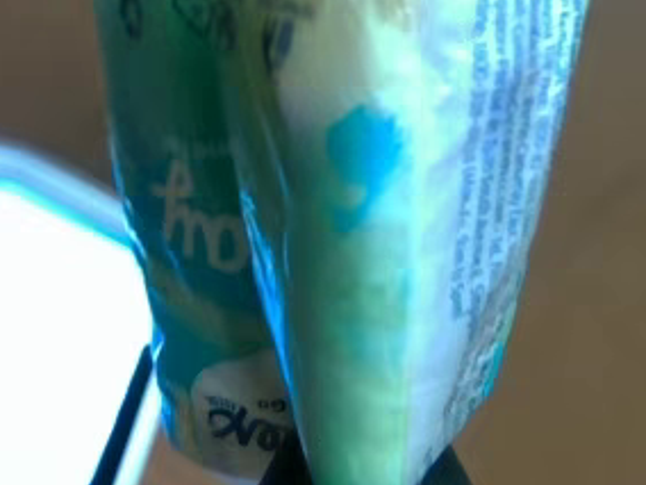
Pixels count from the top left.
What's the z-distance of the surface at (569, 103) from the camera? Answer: Approx. 233mm
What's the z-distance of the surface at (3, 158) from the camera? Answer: Approx. 210mm
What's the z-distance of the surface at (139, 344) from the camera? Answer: Approx. 218mm
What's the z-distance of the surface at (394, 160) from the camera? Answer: Approx. 66mm
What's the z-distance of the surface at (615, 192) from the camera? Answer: Approx. 250mm
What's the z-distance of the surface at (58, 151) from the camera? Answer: Approx. 286mm
